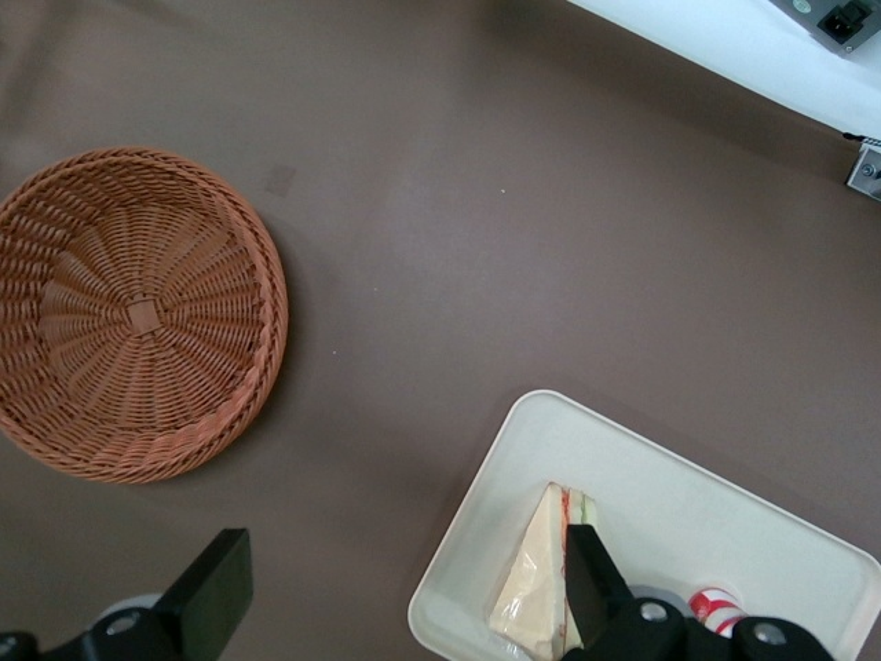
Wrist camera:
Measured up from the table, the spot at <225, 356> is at 1.5 cm.
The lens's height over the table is 50.8 cm.
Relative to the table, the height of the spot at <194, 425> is 2.0 cm.
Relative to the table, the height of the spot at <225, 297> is 1.5 cm.
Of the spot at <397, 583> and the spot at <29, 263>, the spot at <29, 263> is higher.
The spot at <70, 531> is 0.0 cm above the table.
